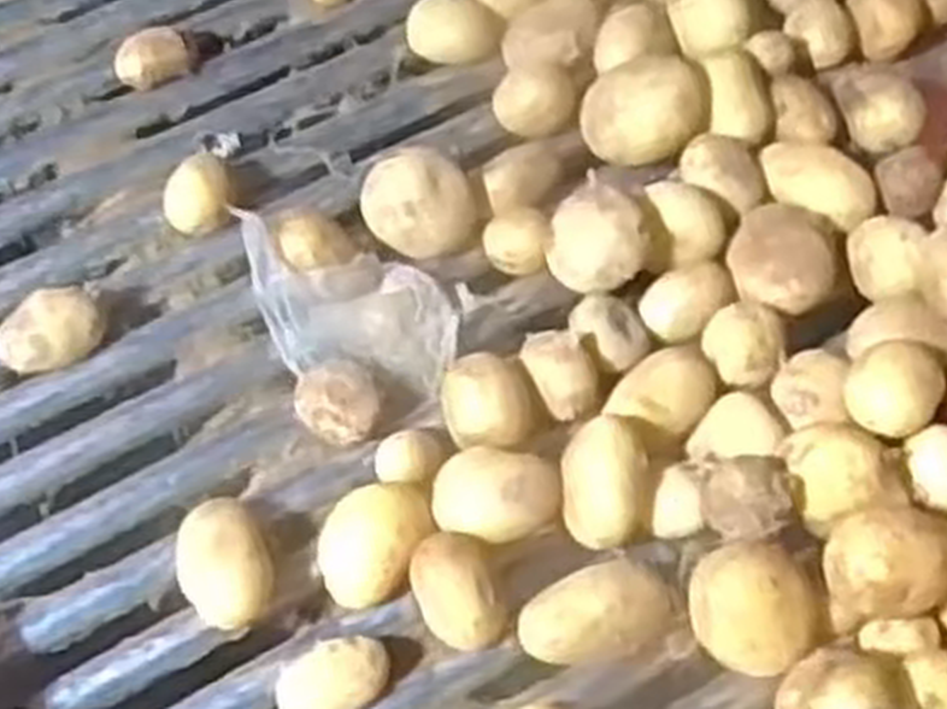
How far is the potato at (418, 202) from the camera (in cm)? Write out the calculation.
Endpoints: (359, 202), (477, 203)
True size ≈ 5.1 cm
Apparent size = √((477 − 359)² + (203 − 202)²) = 118 px
Focal length ≈ 1330 px
Depth = focal length × true size ÷ apparent size = 1330 × 5.1 ÷ 118 = 57.5 cm
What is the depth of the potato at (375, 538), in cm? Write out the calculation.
Endpoints: (375, 483), (375, 605)
True size ≈ 4.6 cm
Apparent size = 605 − 483 = 122 px
Depth = focal length × true size ÷ apparent size = 1330 × 4.6 ÷ 122 = 50.1 cm
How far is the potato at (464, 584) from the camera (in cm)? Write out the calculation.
Endpoints: (458, 533), (458, 651)
True size ≈ 4.3 cm
Apparent size = 651 − 533 = 118 px
Depth = focal length × true size ÷ apparent size = 1330 × 4.3 ÷ 118 = 48.5 cm
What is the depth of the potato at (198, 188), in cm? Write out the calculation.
Endpoints: (198, 151), (197, 235)
True size ≈ 3.7 cm
Apparent size = √((198 − 197)² + (235 − 151)²) = 84 px
Depth = focal length × true size ÷ apparent size = 1330 × 3.7 ÷ 84 = 58.6 cm
